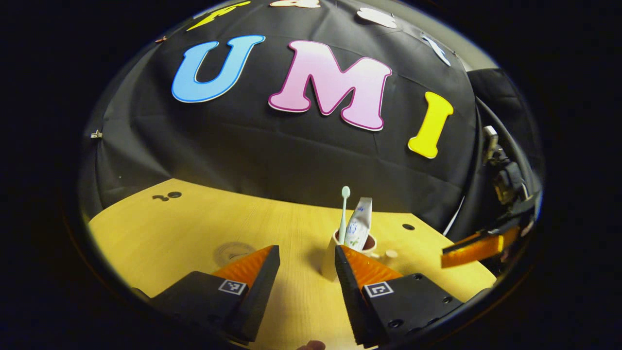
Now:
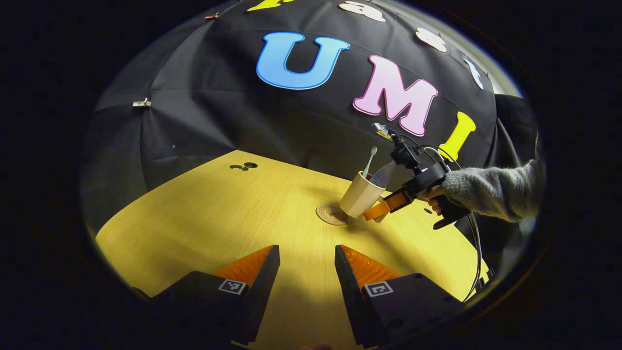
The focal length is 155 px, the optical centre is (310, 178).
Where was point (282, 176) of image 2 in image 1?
[199, 206]
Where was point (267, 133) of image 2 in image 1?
[191, 156]
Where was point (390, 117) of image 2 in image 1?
[326, 111]
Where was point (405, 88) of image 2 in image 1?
[342, 70]
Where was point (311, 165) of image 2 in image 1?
[245, 189]
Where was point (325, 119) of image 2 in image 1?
[241, 130]
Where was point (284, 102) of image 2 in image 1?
[197, 118]
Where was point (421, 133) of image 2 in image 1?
[378, 126]
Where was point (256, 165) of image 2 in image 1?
[181, 194]
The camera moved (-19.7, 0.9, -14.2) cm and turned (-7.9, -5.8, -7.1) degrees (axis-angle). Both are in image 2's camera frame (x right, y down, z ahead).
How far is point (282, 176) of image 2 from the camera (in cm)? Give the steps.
Same point in image 1: (199, 206)
Lens distortion: too large to triangulate
Depth ~ 55.0 cm
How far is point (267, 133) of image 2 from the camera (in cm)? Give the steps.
Same point in image 1: (191, 156)
Lens distortion: too large to triangulate
Depth ~ 61.0 cm
